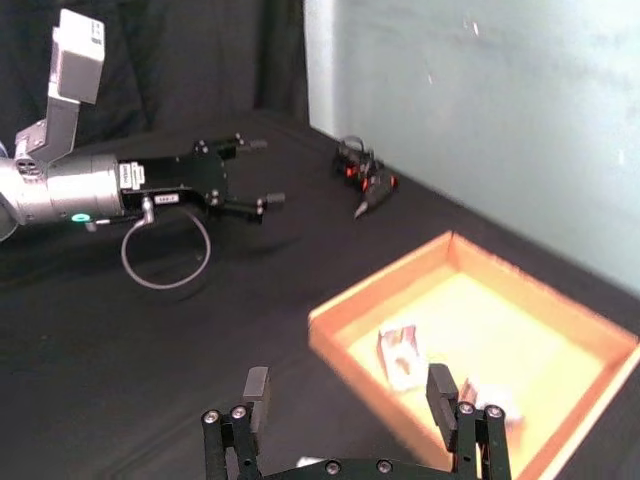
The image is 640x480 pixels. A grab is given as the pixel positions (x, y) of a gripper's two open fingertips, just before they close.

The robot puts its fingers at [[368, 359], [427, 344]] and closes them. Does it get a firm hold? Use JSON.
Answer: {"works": true}

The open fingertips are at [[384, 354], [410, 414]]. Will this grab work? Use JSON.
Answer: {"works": false, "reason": "finger_hits_object"}

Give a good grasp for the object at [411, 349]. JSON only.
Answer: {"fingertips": [[358, 360], [433, 339]]}

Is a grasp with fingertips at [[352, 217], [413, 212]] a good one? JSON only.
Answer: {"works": false, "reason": "slips"}

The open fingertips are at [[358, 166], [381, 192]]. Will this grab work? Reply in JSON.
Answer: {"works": false, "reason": "finger_hits_object"}

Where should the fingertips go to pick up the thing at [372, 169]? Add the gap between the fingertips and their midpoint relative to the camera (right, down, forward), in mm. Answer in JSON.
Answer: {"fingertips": [[340, 178], [396, 175]], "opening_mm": 86, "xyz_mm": [74, -96, 591]}

